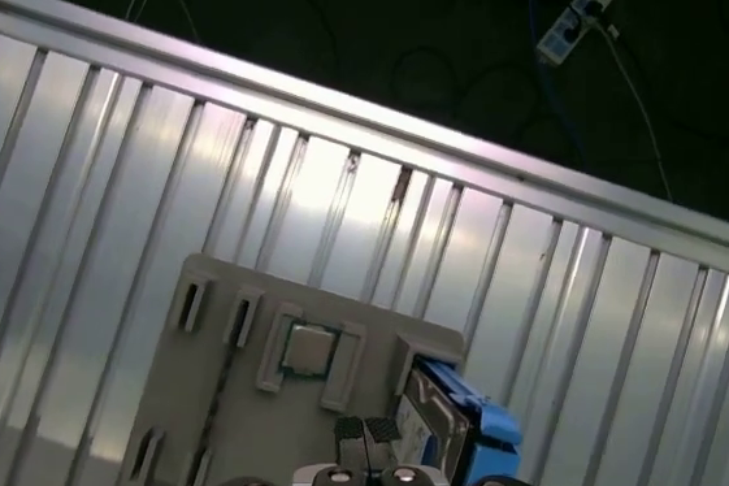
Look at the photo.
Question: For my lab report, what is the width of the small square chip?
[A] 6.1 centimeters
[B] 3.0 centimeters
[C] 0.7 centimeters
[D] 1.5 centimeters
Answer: [B] 3.0 centimeters

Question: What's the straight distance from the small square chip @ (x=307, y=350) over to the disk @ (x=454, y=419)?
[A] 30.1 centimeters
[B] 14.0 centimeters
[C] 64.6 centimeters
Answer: [B] 14.0 centimeters

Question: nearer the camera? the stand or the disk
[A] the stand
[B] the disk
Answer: [B] the disk

